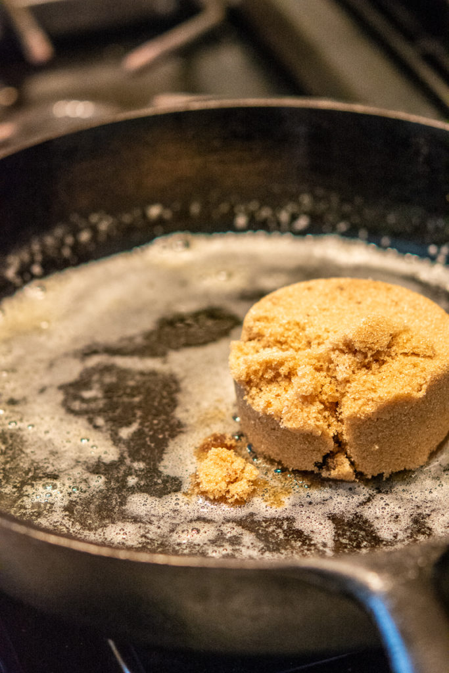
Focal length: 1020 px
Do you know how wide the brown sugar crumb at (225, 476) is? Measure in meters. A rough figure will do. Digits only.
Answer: 0.02
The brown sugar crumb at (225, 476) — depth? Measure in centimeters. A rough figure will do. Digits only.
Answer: 33
